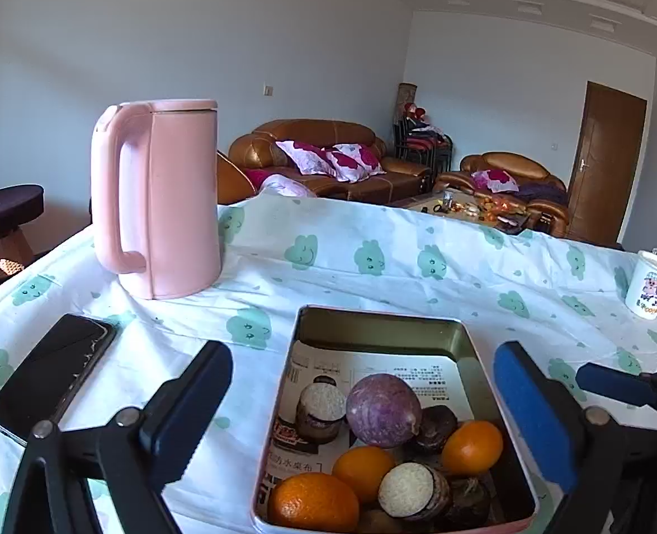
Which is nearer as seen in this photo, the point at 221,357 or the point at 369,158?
the point at 221,357

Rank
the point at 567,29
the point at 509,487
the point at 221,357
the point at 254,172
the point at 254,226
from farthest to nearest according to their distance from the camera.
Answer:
1. the point at 567,29
2. the point at 254,172
3. the point at 254,226
4. the point at 509,487
5. the point at 221,357

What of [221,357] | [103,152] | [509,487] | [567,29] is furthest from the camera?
[567,29]

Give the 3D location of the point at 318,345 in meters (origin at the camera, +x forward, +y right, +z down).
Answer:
(0.313, -0.010, 0.072)

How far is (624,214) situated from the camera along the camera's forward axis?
3.090 meters

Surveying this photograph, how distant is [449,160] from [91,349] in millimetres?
4674

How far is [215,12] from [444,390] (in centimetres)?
284.5

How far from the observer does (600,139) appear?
3.036 metres

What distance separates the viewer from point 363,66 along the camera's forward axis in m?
3.590

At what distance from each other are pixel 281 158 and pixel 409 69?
3054 millimetres

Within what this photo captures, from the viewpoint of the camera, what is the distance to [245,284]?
396mm

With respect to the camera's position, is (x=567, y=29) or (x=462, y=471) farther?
(x=567, y=29)

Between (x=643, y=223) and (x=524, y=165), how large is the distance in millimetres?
1688

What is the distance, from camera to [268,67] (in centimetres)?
262.0

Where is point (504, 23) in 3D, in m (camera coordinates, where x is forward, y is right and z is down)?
(3.255, 2.271, -3.247)

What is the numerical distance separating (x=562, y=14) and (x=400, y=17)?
7.311 feet

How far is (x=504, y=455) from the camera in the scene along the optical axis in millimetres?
173

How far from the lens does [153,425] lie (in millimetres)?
71

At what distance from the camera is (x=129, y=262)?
303 mm

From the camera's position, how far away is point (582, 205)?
341.2 cm

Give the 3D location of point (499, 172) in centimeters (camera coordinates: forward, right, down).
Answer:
(337.1, 189.0, -104.6)

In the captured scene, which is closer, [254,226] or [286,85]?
[254,226]

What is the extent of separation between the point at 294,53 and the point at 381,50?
1.580 metres
